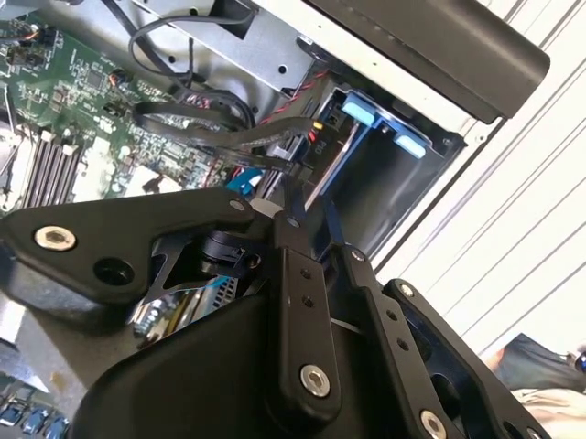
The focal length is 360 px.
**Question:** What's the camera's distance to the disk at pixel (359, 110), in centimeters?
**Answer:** 17.5 centimeters.

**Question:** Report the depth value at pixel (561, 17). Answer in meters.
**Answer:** 0.279 meters.

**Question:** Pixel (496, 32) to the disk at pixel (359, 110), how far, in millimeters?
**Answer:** 65 millimeters.

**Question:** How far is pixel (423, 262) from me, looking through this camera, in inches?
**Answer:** 15.2 inches.

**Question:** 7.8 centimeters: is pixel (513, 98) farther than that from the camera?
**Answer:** Yes.

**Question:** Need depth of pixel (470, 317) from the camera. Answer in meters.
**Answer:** 0.414 meters.

